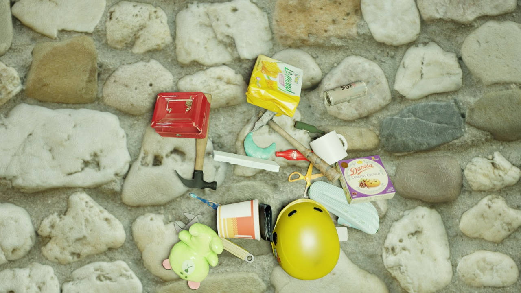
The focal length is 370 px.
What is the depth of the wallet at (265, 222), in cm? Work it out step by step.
Edge pixels: (265, 204), (267, 240)
Physical size across the line of sight ≈ 11.4 cm
Apparent size = √((267 − 265)² + (240 − 204)²) = 36 px
Depth = focal length × physical size ÷ apparent size = 370 × 11.4 ÷ 36 = 117.2 cm
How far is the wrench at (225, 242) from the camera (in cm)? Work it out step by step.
Edge pixels: (173, 222), (254, 257)
Physical size across the line of sight ≈ 27.4 cm
Apparent size = √((254 − 173)² + (257 − 222)²) = 88 px
Depth = focal length × physical size ÷ apparent size = 370 × 27.4 ÷ 88 = 115.2 cm
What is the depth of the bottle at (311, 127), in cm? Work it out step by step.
Edge pixels: (294, 123), (325, 133)
Physical size across the line of sight ≈ 10.6 cm
Apparent size = √((325 − 294)² + (133 − 123)²) = 33 px
Depth = focal length × physical size ÷ apparent size = 370 × 10.6 ÷ 33 = 118.8 cm
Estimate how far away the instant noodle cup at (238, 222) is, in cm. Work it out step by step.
Edge pixels: (216, 219), (259, 219)
Physical size across the line of sight ≈ 13.0 cm
Apparent size = 259 − 216 = 43 px
Depth = focal length × physical size ÷ apparent size = 370 × 13.0 ÷ 43 = 111.9 cm
